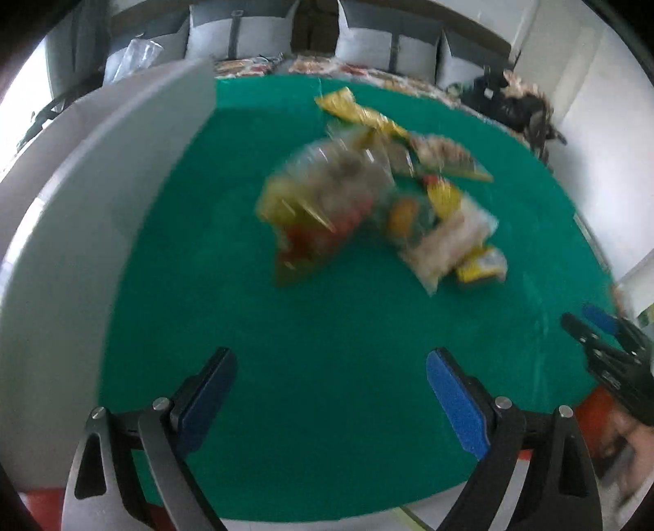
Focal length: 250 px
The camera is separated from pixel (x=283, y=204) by 125 millimetres.
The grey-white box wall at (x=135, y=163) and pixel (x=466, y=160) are 399 millimetres apart.
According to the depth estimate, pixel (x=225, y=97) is 345 millimetres from the camera.
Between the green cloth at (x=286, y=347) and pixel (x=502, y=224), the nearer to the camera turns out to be the green cloth at (x=286, y=347).
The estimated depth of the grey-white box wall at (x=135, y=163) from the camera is 148 millimetres.
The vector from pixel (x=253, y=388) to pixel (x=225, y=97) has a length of 479 millimetres.
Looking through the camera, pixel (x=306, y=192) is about 136 millimetres away.
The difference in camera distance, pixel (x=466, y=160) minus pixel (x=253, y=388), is 159 millimetres.
